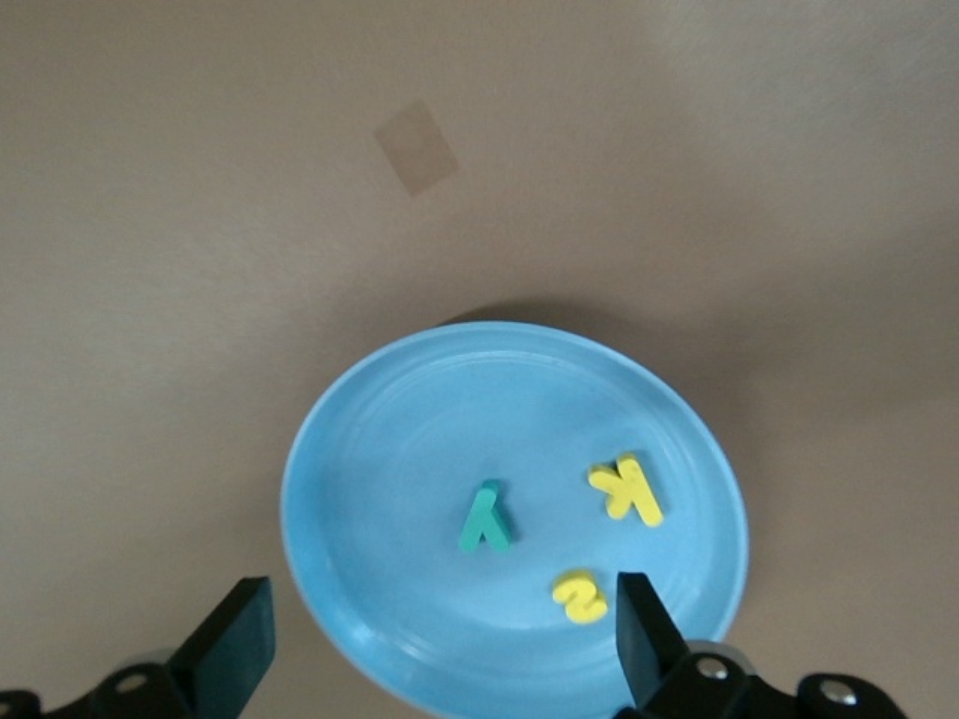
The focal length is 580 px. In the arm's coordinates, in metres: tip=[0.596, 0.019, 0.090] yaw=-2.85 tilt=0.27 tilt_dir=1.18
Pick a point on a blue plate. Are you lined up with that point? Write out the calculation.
Blue plate: pixel (460, 405)
Where the gripper would land: (498, 443)
Offset right in the picture ≈ -0.017 m
Offset up in the picture ≈ 0.018 m
Picture right, in the arm's axes = (cos(yaw), sin(yaw)) = (cos(-2.85), sin(-2.85)) = (-0.958, -0.287)
Picture up, in the arm's axes = (-sin(yaw), cos(yaw)) = (0.287, -0.958)
Move = offset right × picture right + offset up × picture up = -0.017 × (-0.958, -0.287) + 0.018 × (0.287, -0.958) = (0.021, -0.012) m
New position = tip + move = (0.596, 0.019) + (0.021, -0.012) = (0.617, 0.007) m
Length of the move = √(0.021² + (-0.012)²) = 0.024 m
Lined up (within 0.02 m)? 0.024 ≥ 0.02, so no
